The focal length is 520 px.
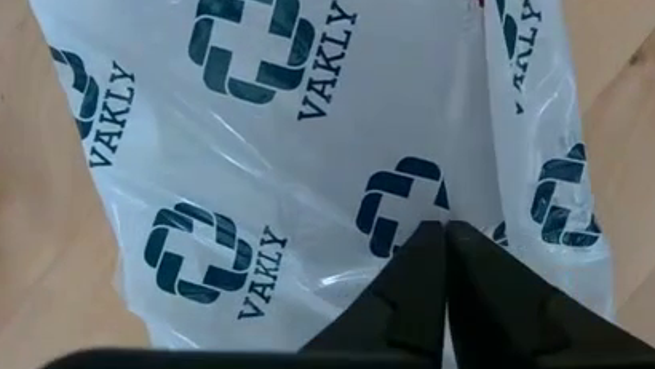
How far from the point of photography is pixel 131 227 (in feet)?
0.445

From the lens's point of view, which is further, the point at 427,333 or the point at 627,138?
the point at 627,138

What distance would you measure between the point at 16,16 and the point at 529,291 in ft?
0.495

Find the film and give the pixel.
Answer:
(457, 189)

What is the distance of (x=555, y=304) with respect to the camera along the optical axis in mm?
66

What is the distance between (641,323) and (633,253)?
0.078ft

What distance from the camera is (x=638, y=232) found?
151mm

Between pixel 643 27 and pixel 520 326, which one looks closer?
pixel 520 326

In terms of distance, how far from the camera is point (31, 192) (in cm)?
15.7

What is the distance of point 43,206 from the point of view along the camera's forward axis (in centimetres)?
15.8

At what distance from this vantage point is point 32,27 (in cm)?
14.9

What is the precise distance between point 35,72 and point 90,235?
0.048 meters

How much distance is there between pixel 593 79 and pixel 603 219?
0.043 meters

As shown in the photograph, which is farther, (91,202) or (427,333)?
(91,202)

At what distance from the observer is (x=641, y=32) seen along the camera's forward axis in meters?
0.139

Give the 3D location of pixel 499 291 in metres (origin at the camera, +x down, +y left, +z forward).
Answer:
(0.015, -0.024, 0.071)

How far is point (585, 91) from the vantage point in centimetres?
14.3

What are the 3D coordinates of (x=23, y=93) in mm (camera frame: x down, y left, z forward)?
(-26, 85, 152)
